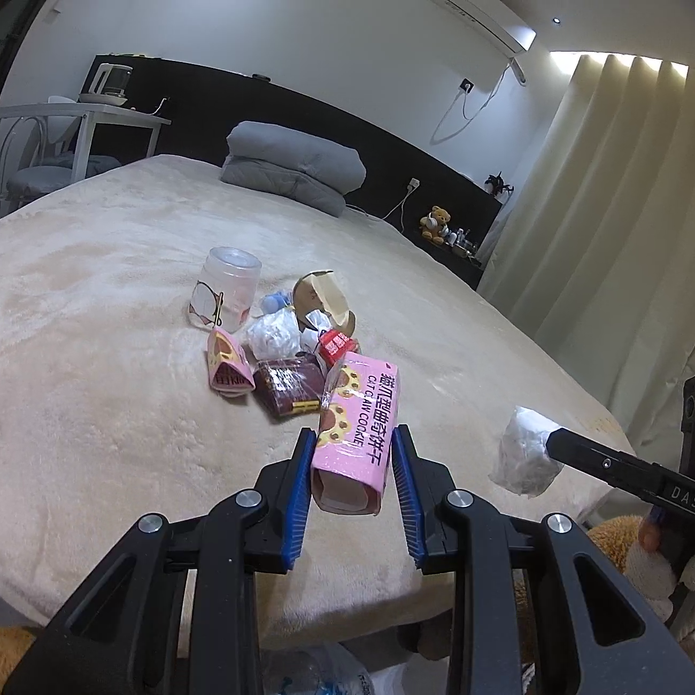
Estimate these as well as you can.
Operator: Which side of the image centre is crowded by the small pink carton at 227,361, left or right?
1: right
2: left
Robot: 2
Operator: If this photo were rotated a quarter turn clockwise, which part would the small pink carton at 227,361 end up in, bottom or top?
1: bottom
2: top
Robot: 2
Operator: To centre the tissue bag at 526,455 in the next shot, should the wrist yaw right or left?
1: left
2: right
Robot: 2
